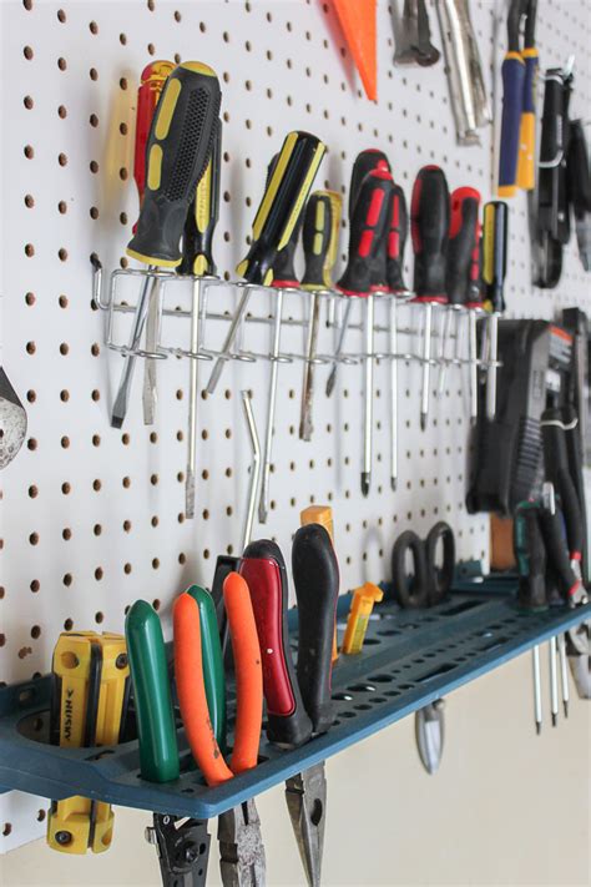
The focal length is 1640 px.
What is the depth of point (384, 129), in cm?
123.5
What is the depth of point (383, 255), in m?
1.103
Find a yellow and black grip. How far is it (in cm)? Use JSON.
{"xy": [87, 726], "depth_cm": 85.8}
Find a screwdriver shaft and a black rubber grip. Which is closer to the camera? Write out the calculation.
Screwdriver shaft: at (192, 404), depth ≈ 98.3 cm
Black rubber grip: at (314, 619), depth ≈ 88.2 cm
Comparison: 88.2 < 98.3
Closer to the camera: black rubber grip
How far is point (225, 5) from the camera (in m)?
1.047
